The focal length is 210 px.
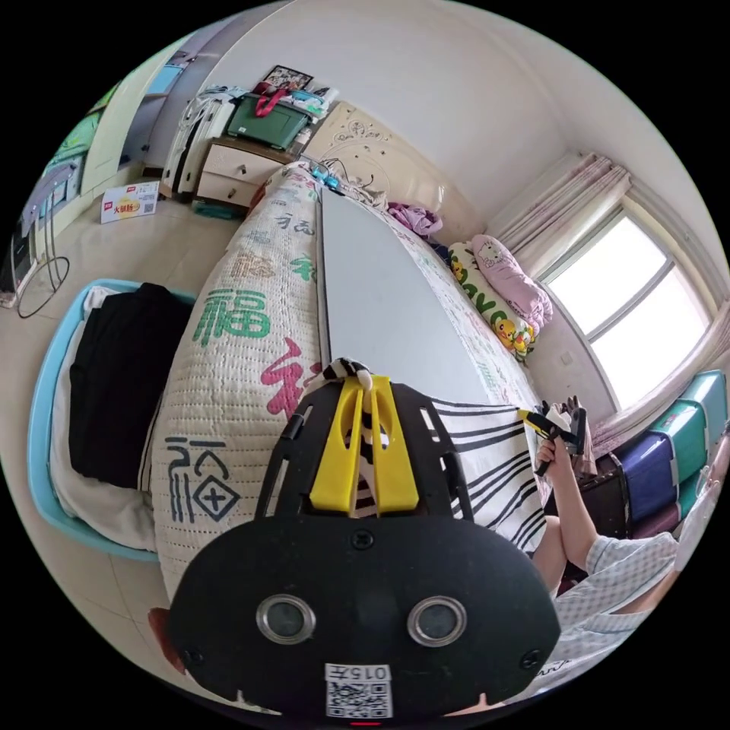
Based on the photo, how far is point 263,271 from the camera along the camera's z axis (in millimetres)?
332

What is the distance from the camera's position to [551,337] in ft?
4.995

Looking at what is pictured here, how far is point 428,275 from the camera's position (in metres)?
0.994

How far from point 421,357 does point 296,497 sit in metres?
0.414

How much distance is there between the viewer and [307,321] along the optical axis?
0.327m

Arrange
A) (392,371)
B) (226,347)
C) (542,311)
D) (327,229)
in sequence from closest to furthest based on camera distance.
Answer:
1. (226,347)
2. (392,371)
3. (327,229)
4. (542,311)

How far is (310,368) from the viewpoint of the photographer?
0.275 metres

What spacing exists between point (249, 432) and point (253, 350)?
103mm

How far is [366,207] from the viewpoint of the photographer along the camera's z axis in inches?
47.24

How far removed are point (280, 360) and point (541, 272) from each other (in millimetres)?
2496

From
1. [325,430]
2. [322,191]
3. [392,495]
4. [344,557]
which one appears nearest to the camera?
[344,557]

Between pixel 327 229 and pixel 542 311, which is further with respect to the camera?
pixel 542 311

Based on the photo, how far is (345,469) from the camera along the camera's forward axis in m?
0.071

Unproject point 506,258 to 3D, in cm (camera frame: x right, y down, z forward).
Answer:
(111.8, -91.4, 136.5)

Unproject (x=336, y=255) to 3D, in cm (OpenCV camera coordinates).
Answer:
(-7.7, -28.5, 47.6)

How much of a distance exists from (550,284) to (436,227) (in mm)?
1435

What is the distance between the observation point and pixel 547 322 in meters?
1.460

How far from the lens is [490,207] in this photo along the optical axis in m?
1.918

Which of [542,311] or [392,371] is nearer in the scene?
[392,371]

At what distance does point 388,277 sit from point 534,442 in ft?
3.002

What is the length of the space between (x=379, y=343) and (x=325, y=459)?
31.6cm

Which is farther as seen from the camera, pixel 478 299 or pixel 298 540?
pixel 478 299

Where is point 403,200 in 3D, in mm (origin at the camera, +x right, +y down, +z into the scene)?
(354, -1699, 1692)
